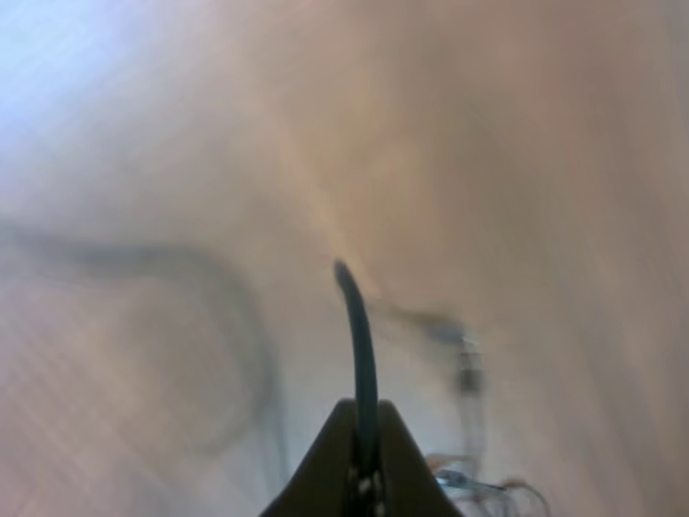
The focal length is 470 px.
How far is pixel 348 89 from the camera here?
0.320m

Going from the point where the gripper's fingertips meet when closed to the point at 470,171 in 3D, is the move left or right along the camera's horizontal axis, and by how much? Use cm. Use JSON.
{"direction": "right", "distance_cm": 9.8}

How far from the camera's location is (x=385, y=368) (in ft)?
1.132

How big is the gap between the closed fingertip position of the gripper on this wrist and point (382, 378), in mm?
256

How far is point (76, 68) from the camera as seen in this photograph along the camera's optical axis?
0.811 ft

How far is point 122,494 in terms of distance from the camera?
266mm

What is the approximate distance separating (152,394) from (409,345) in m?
0.180

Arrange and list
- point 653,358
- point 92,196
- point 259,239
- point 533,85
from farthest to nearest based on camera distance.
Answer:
1. point 653,358
2. point 533,85
3. point 259,239
4. point 92,196

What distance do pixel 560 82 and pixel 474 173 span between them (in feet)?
0.458

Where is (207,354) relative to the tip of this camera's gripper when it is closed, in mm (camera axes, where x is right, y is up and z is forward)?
(-86, -23, 189)

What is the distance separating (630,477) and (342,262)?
44.9 centimetres

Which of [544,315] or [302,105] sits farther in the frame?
[544,315]

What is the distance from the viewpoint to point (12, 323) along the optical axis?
9.42 inches

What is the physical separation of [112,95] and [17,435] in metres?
0.182

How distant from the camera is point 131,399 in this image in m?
0.266

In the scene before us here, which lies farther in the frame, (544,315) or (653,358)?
(653,358)

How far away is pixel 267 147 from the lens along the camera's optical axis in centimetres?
29.6

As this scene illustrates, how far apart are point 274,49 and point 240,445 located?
250mm

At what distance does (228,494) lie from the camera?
294 mm

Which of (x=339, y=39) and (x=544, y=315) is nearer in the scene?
(x=339, y=39)

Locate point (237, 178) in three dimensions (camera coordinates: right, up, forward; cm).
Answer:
(-6.5, 4.9, 28.8)

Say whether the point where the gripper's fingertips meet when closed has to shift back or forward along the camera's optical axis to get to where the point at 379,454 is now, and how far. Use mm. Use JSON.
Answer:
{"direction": "back", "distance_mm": 25}

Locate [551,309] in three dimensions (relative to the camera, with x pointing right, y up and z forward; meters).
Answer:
(0.196, -0.048, 0.429)

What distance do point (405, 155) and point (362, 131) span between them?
3.9cm

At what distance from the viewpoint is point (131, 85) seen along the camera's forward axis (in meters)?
0.259

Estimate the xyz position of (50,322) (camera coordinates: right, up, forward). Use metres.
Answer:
(-0.151, -0.033, 0.247)

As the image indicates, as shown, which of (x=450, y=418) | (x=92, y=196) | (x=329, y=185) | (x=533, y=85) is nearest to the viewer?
(x=92, y=196)
